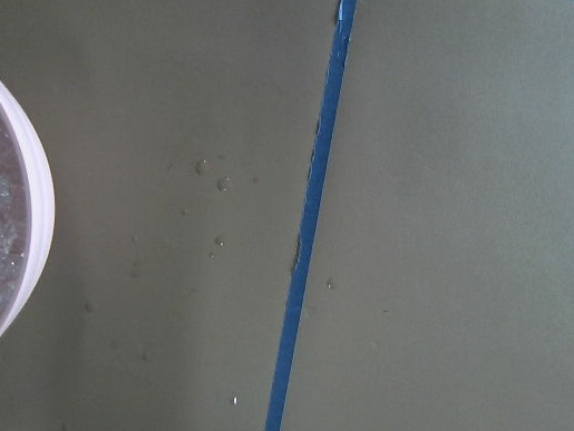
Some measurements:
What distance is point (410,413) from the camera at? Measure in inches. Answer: around 13.7 in
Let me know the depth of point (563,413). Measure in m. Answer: around 0.352 m
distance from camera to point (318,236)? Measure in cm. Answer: around 33.6 cm
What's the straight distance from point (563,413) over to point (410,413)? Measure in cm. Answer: around 10.8 cm
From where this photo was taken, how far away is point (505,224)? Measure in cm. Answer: around 34.0 cm
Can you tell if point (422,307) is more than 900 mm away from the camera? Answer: no
